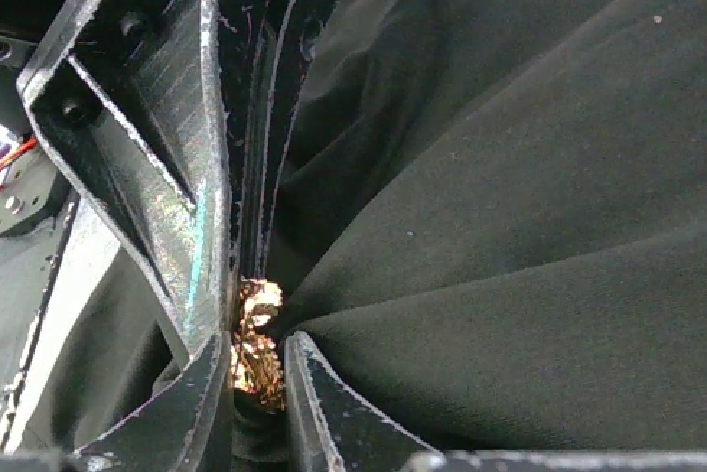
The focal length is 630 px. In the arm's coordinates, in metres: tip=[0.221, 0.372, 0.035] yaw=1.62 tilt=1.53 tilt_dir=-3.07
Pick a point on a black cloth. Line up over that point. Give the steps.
Black cloth: at (576, 256)
Where the gripper would land: (258, 342)
Error right in the picture ≈ 0.069 m
Error up in the picture ≈ 0.007 m
Picture right, in the arm's axes = (cos(yaw), sin(yaw)) = (cos(1.62), sin(1.62)) = (-0.049, 0.999)
Picture up, in the arm's axes = (-sin(yaw), cos(yaw)) = (-0.999, -0.049)
Move = error right × picture right + error up × picture up = 0.069 × (-0.049, 0.999) + 0.007 × (-0.999, -0.049) = (-0.010, 0.069) m
Target = tip + move = (0.221, 0.372) + (-0.010, 0.069) = (0.211, 0.441) m
Length of the move = √((-0.010)² + 0.069²) = 0.070 m
Lined up already (within 0.02 m)? 0.070 ≥ 0.02, so no
